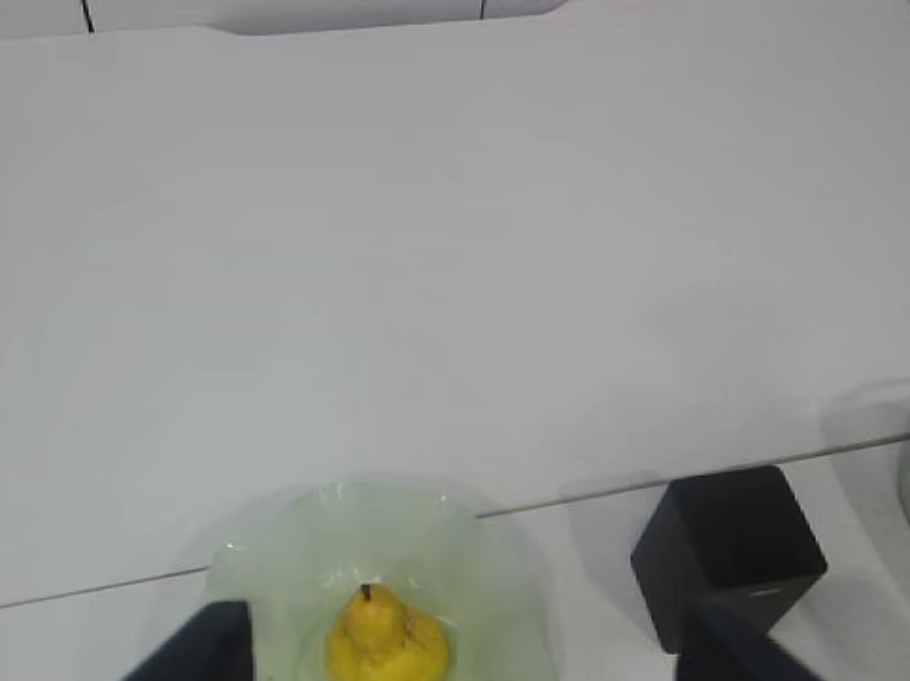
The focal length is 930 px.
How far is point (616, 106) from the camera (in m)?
0.930
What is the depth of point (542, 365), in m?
0.742
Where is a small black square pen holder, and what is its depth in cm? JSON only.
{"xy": [725, 542], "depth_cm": 54.8}
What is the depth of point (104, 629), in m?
0.595
